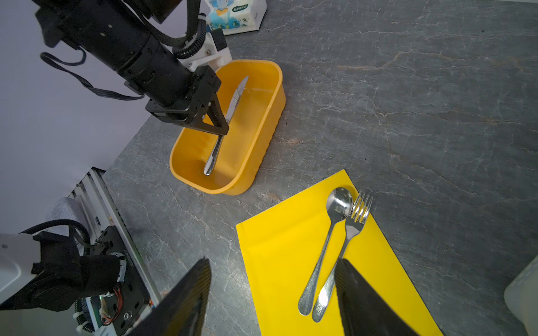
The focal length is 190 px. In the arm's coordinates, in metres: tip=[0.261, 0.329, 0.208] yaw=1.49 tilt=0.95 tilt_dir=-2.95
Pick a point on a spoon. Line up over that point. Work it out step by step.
Spoon: at (340, 198)
Going straight down, the gripper lands at: (319, 260)
Error right in the picture ~ 0.040 m
Error up in the picture ~ 0.072 m
Picture right, in the arm's axes = (cos(yaw), sin(yaw)) = (cos(1.49), sin(1.49)) = (0.081, 0.997)
Picture up, in the arm's axes = (-sin(yaw), cos(yaw)) = (-0.997, 0.081)
Move = error right * picture right + error up * picture up = 0.040 * (0.081, 0.997) + 0.072 * (-0.997, 0.081) = (-0.069, 0.046) m
New position = tip + move = (0.261, 0.329) + (-0.069, 0.046) = (0.192, 0.375) m
Length of the move = sqrt((-0.069)**2 + 0.046**2) = 0.083 m
Lined up before the move (within 0.02 m)? 0.083 >= 0.02, so no
